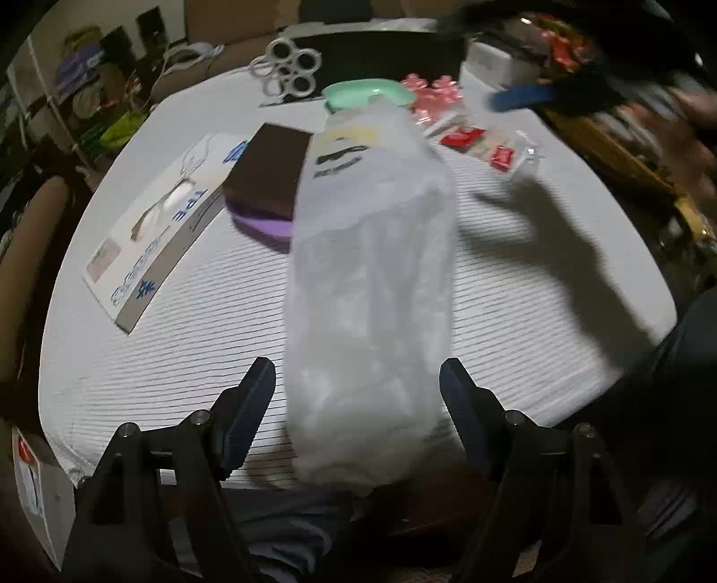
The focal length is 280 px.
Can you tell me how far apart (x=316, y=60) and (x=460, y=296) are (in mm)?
389

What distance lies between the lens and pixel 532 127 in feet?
1.091

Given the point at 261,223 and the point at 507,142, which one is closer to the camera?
the point at 261,223

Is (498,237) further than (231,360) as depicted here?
Yes

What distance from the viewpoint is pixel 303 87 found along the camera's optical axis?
35.6cm

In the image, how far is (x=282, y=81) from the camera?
0.336 metres

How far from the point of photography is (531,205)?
0.794ft

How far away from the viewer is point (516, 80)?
380mm

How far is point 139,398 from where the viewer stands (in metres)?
0.162

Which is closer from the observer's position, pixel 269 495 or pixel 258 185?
pixel 269 495

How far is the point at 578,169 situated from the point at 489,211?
0.750ft

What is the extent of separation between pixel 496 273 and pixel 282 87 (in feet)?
1.362

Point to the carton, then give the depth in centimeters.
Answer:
(161,224), 22.5 centimeters

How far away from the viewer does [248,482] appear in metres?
0.139

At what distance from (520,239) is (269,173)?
235 mm

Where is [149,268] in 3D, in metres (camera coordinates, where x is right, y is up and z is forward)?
(-0.186, 0.018, 0.197)

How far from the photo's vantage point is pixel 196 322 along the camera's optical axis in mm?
194

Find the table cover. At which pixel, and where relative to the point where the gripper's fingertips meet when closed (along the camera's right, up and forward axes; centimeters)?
(515, 287), offset (12.9, 3.6, 6.8)

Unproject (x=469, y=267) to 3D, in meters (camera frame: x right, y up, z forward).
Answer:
(0.091, 0.017, 0.208)
